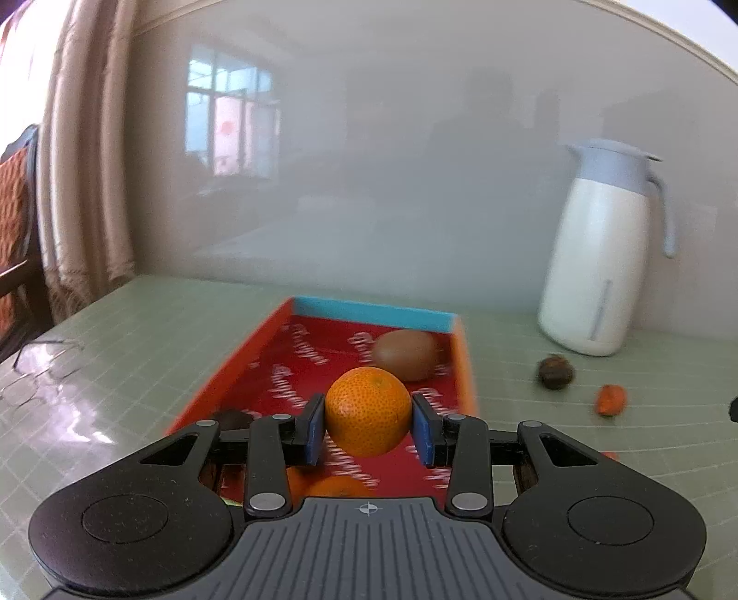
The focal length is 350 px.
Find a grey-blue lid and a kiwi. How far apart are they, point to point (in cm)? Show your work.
Grey-blue lid: pixel (613, 166), depth ≈ 29.4 cm
Kiwi: pixel (406, 353), depth ≈ 30.2 cm
Gap across the image ≈ 32.2 cm
Depth gap = 30.2 - 29.4 = 0.8 cm
Total distance = √(gap across the image² + depth gap²) = √(32.2² + 0.8²) = 32.2 cm
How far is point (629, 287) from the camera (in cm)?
33.2
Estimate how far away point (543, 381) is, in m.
0.315
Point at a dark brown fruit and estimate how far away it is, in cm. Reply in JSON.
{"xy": [556, 372], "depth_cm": 30.8}
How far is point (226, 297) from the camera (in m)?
0.484
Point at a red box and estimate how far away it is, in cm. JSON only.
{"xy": [240, 365], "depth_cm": 24.8}
